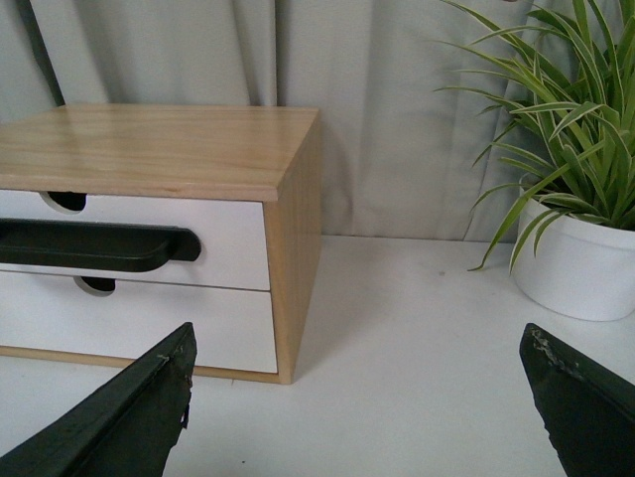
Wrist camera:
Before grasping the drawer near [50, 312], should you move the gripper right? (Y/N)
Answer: N
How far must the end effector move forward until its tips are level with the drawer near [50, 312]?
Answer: 0.219 m
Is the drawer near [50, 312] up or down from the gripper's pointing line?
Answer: down
